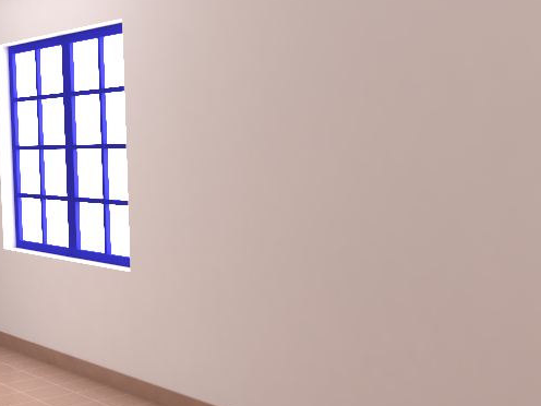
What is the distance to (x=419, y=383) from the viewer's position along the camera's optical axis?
3854 mm

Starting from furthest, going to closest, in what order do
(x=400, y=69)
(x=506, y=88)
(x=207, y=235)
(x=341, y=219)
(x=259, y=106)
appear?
1. (x=207, y=235)
2. (x=259, y=106)
3. (x=341, y=219)
4. (x=400, y=69)
5. (x=506, y=88)

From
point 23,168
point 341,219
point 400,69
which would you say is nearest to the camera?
point 400,69

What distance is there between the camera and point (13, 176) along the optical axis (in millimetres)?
6834

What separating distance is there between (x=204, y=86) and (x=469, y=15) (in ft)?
5.46

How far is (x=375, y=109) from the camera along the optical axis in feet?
12.9

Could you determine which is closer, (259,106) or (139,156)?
(259,106)

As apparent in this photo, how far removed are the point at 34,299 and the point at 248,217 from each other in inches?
96.4

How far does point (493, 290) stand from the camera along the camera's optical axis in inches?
140

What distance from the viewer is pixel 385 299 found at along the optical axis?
3.97 m

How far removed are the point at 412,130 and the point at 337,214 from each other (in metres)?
0.56

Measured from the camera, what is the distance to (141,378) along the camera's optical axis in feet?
18.0

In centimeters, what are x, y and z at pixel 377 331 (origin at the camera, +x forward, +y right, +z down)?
(401, 44, 53)

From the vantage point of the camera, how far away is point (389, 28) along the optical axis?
3.86 meters

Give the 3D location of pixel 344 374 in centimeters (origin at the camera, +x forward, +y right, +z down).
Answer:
(419, 32, 74)

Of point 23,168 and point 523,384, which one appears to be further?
point 23,168

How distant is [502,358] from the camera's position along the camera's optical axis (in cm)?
354

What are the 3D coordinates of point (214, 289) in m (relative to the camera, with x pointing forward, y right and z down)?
(4.88, -0.28, 0.44)

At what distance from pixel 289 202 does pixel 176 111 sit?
0.99 m

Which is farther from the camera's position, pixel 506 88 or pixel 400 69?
pixel 400 69

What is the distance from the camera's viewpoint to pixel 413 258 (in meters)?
3.83

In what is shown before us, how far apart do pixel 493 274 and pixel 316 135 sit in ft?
3.49

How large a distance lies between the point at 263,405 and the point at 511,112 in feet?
6.42
